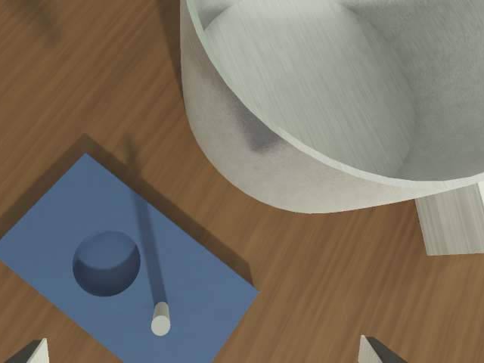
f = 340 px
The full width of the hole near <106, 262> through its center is 41 mm.
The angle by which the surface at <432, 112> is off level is 85°.
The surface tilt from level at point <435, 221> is 90°.
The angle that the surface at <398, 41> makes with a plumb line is 6°.
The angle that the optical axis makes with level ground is 71°.
